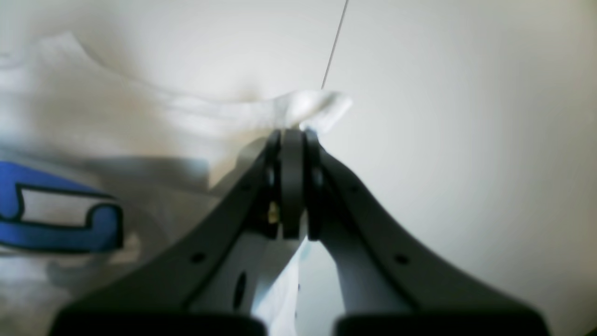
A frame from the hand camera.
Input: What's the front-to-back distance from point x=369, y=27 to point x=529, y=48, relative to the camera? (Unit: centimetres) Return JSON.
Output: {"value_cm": 7.9}
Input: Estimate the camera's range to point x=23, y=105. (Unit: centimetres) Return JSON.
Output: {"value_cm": 12.0}
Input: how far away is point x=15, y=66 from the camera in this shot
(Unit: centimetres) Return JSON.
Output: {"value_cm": 12.0}
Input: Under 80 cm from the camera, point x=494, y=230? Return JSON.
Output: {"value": true}
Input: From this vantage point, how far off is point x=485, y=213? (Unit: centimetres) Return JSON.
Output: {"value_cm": 30.4}
